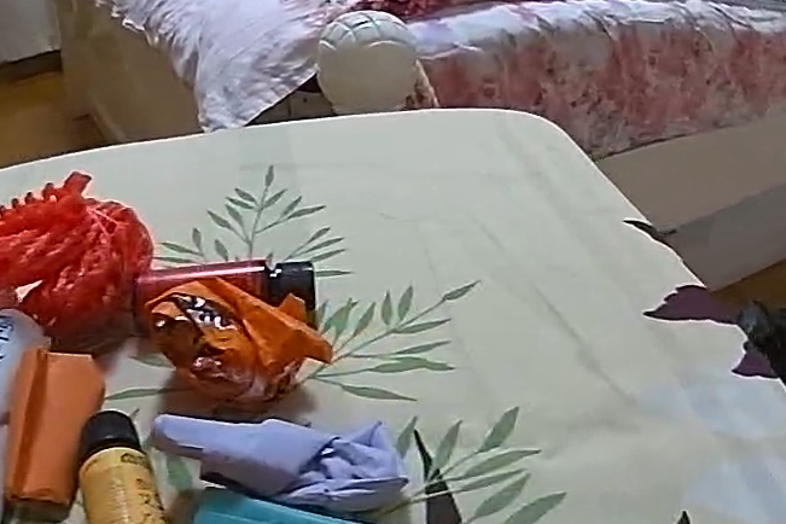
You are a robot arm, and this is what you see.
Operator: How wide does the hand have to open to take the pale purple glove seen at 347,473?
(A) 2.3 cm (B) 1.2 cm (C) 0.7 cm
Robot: (A) 2.3 cm
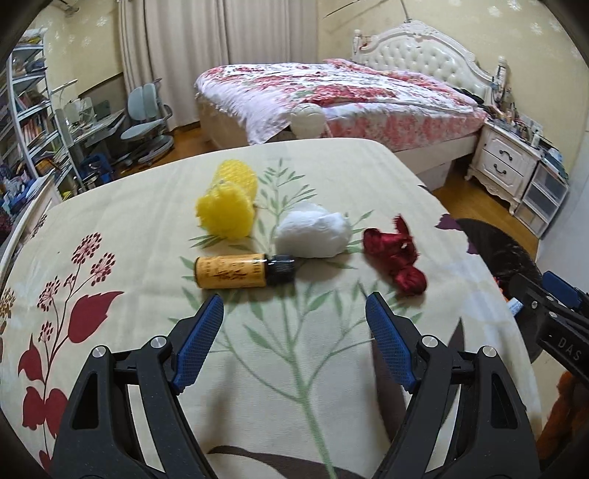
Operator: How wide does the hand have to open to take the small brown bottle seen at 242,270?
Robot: 2.2 cm
